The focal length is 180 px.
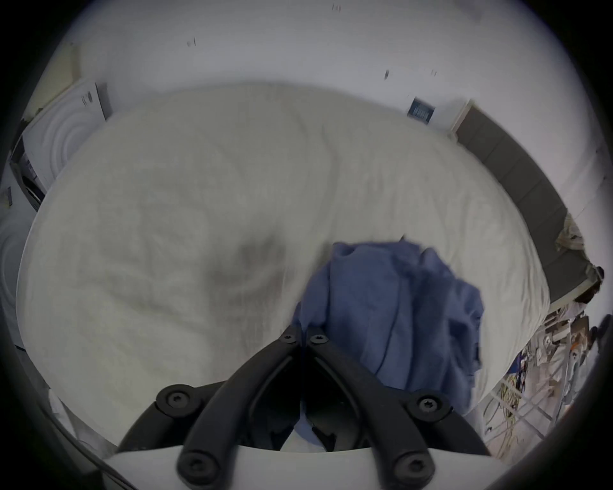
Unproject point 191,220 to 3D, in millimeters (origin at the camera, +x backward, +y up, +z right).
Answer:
(-180, 29, -132)

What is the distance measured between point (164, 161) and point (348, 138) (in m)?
0.35

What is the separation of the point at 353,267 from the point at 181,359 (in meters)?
0.17

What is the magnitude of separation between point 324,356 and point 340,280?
0.07 meters

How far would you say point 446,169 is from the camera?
1.318ft

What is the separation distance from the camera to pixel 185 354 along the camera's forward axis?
119mm

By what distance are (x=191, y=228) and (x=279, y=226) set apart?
0.10 meters

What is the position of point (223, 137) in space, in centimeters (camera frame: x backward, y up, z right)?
(-26.4, 19.2, -14.8)

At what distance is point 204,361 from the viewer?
121 mm

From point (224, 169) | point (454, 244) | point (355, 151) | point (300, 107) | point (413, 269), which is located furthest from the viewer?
point (300, 107)

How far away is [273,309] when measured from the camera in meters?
0.16

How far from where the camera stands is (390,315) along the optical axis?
0.418 ft

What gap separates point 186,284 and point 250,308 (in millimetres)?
68

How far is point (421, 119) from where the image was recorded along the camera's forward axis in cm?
77.9

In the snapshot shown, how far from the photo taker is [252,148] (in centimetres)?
25.7

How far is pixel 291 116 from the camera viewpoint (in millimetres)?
350

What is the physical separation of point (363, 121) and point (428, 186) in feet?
0.91

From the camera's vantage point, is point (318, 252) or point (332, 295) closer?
point (332, 295)

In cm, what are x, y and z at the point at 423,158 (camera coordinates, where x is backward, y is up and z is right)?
(-38.9, 23.6, 31.4)

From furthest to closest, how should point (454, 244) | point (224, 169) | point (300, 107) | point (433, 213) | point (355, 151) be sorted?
point (300, 107), point (355, 151), point (433, 213), point (454, 244), point (224, 169)

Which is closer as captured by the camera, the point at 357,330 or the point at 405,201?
the point at 357,330

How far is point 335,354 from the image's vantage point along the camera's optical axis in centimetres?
7.4
